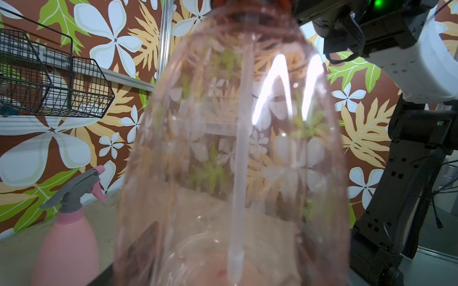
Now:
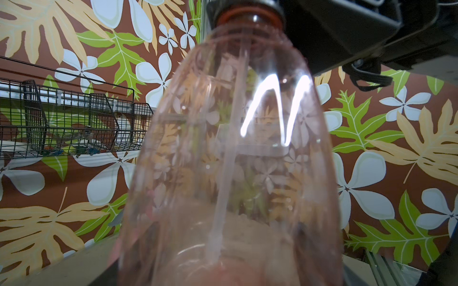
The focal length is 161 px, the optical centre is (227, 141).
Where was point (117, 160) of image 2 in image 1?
[48, 129]
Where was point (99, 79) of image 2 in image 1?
[15, 12]
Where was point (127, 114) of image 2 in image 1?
[62, 70]
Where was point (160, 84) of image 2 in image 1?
[111, 40]
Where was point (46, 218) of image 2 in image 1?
out of view
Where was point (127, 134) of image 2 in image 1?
[64, 96]
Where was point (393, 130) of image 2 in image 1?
[337, 119]
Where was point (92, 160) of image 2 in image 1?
[6, 127]
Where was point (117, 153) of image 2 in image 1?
[47, 119]
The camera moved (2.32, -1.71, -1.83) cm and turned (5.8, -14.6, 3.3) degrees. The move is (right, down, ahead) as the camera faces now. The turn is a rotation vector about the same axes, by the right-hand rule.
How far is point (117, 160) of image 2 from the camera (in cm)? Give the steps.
In image 1: (48, 129)
Lens distortion: small
Without the rotation = (48, 129) rotated by (-5.8, 14.6, -3.3) degrees = (121, 153)
Disparity in y = 153 - 160 = -7 px, too small to triangulate
Depth by eye ≈ 53.5 cm
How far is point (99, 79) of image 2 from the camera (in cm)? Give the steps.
In image 1: (15, 12)
Lens distortion: small, but non-square pixels can throw off triangulation
Depth by eye ≈ 46.2 cm
